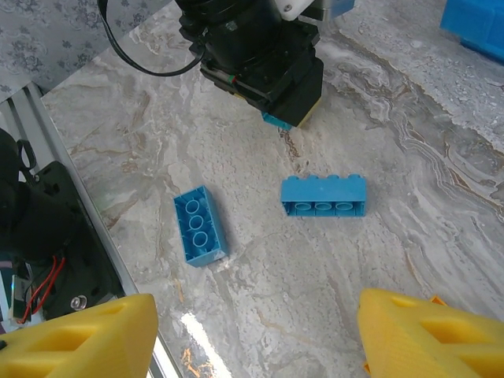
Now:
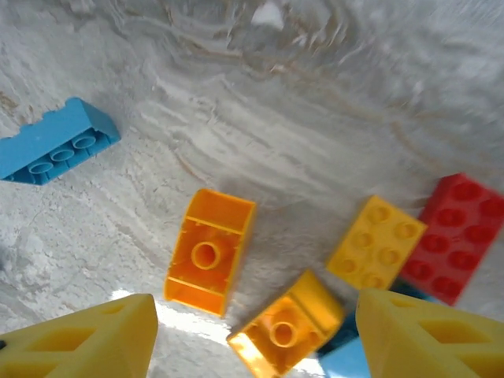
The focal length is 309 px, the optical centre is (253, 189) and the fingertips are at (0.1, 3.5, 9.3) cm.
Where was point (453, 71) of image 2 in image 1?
out of view
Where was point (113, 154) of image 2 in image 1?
[352, 224]
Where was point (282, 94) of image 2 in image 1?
out of view
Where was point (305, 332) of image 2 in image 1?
out of view
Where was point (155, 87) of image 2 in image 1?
[410, 194]
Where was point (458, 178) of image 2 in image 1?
out of view
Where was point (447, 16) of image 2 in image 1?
out of view
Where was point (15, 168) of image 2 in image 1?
[288, 199]
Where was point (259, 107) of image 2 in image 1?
[501, 255]
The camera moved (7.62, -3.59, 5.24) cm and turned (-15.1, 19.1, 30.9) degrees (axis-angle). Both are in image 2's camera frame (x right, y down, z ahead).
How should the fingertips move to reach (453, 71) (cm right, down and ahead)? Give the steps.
Match in image 1: out of view, so can't triangulate
Depth by eye ≈ 18.4 cm
Right of the camera ≈ 12.1 cm
Down from the camera ≈ -7.1 cm
From the fingertips = (right, down, depth) − fingertips = (12.1, -7.1, 18.4) − (0.1, 3.5, 9.3) = (12.0, -10.6, 9.1) cm
Between the fingers? no
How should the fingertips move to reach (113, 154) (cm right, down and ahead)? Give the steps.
Match in image 1: (352, 224)
Lens distortion: small
Corrected for the turn = (352, 224) rotated by (15.1, -19.1, -30.9) degrees = (233, 118)
Disparity in x = 233 − 113 = 120 px
Pixels from centre = 233 − 253 = -20 px
Depth = (focal length × move right − pixels from centre × move ahead) / disparity = (309 × 7.62 − (-20) × 5.24) / 120 = (2354.58 − (-104.8)) / 120 = 2459.38 / 120 = 20.5 cm
Right of the camera = (x − centre x) × depth / focal length = (113 − 253) × 20.5 / 309 = -9.3 cm
Down from the camera = (y − centre y) × depth / focal length = (154 − 189) × 20.5 / 309 = -2.3 cm
From the fingertips = (right, down, depth) − fingertips = (-9.3, -2.3, 20.5) − (0.1, 3.5, 9.3) = (-9.4, -5.8, 11.2) cm
Between the fingers? no
